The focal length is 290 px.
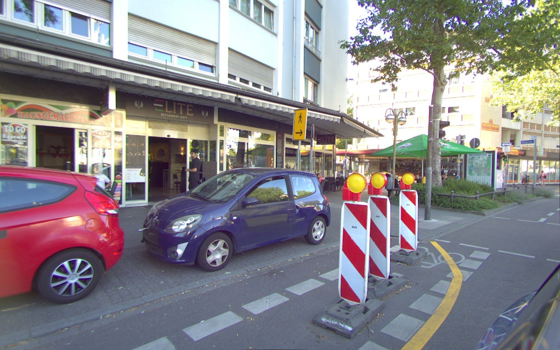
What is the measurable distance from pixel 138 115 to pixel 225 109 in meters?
3.05

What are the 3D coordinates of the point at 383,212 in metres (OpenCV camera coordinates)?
(3.59, 1.31, 9.72)

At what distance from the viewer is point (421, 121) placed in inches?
1232

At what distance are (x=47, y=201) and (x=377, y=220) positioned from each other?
7551 mm

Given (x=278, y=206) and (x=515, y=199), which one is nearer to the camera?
(x=278, y=206)

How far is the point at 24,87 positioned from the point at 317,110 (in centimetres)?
886

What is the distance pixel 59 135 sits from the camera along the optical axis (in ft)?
39.9

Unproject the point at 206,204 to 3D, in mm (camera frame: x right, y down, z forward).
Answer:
(-1031, 464, 4307)

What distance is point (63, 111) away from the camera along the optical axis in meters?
7.74

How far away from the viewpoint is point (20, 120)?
283 inches

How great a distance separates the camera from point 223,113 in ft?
36.0

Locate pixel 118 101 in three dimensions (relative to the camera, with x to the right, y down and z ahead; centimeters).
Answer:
(-469, -202, 861)

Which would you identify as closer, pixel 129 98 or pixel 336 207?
pixel 129 98

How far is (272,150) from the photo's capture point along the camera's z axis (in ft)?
45.0

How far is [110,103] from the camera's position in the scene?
23.7 feet

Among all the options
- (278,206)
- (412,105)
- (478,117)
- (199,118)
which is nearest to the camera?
(278,206)

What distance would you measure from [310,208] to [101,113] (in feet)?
21.9

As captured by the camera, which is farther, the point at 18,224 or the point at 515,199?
the point at 515,199

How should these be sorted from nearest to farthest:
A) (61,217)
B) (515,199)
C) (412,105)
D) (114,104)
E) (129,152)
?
(61,217), (114,104), (129,152), (515,199), (412,105)

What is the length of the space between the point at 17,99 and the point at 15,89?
0.79ft

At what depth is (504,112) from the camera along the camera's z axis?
1293 inches

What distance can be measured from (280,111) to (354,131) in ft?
27.2

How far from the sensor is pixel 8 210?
9.46 feet
